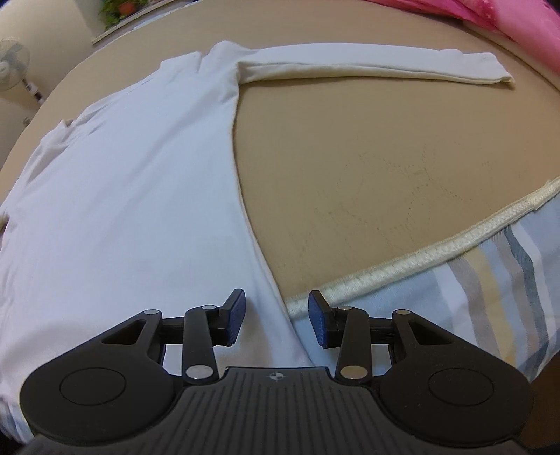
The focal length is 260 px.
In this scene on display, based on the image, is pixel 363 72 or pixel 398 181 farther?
pixel 363 72

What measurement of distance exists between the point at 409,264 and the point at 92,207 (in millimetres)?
293

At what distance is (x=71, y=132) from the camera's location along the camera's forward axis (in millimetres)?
312

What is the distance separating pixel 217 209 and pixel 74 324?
0.168 metres

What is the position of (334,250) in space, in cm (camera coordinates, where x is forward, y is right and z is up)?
(16.4, 3.5, -1.1)

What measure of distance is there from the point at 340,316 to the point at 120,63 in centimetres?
82.5

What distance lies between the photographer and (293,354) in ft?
0.412

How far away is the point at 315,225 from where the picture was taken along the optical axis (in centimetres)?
17.5

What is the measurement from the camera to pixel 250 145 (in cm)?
22.4

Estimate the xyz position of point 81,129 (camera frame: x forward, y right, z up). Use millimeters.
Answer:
(307, -319, 168)

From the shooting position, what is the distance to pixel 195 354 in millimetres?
66

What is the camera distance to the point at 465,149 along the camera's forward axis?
0.609 feet

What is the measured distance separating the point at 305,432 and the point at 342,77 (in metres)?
0.319

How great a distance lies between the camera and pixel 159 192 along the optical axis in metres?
0.215

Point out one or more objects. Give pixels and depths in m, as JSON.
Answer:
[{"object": "soft white long-sleeved shirt", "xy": [133, 182], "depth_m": 0.227}, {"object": "tan mat", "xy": [402, 168], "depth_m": 0.186}]

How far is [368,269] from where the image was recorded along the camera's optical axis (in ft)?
0.504

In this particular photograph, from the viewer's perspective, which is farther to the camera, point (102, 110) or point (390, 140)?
point (102, 110)

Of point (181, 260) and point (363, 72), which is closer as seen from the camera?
point (181, 260)
